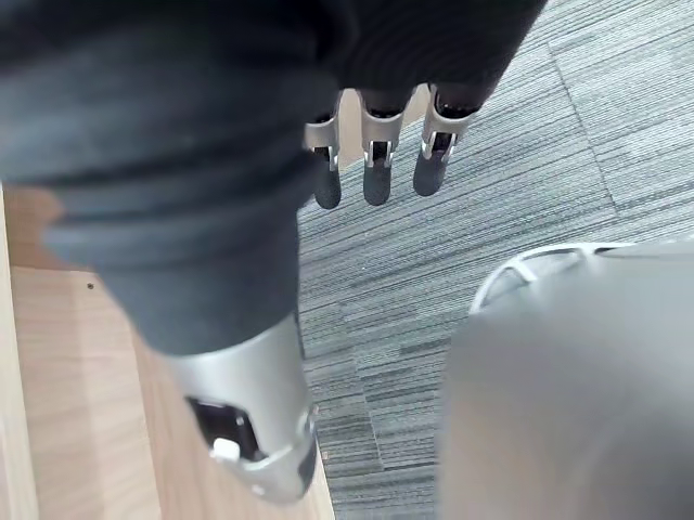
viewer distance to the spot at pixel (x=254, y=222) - 1.9in
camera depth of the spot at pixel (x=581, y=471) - 5.1in
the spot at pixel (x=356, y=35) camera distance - 2.3in
